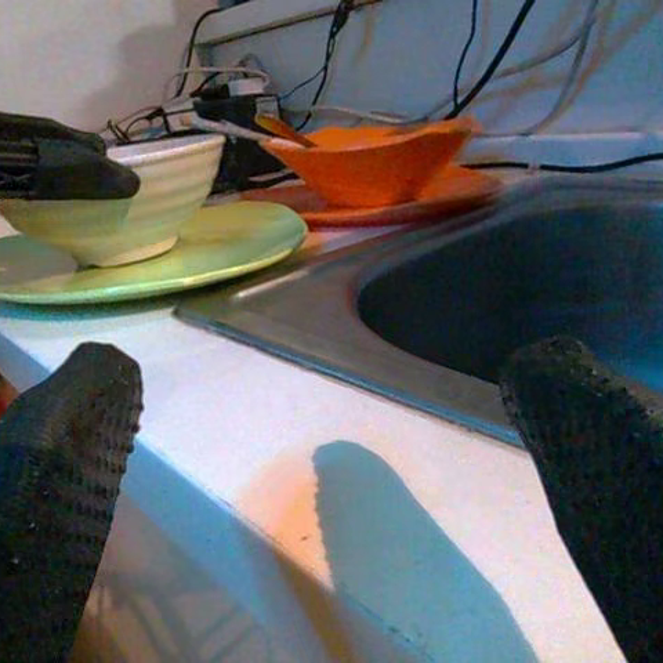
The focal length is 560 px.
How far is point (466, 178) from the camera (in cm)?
46.0
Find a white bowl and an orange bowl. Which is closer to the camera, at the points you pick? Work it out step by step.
White bowl: pixel (105, 234), depth ≈ 30.4 cm
Orange bowl: pixel (363, 166), depth ≈ 42.0 cm
Depths: 30.4 < 42.0
Closer: white bowl
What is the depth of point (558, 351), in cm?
8.9
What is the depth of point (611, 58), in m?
0.496
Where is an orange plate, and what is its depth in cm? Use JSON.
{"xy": [452, 183], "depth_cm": 45.9}
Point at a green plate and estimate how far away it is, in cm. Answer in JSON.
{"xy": [231, 241], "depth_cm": 35.9}
